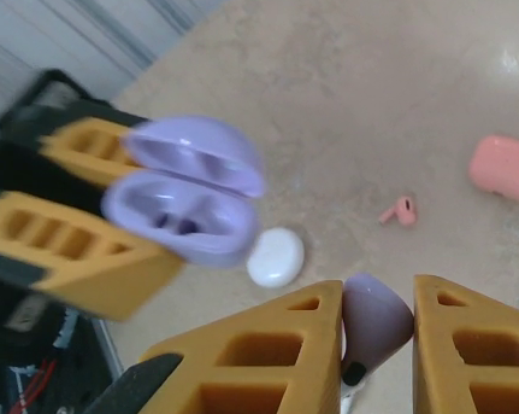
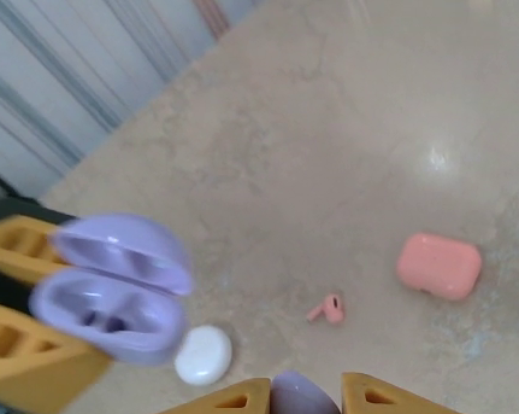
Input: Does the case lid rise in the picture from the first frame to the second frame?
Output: no
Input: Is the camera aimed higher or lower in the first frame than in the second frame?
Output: lower
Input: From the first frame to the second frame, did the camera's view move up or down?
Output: up
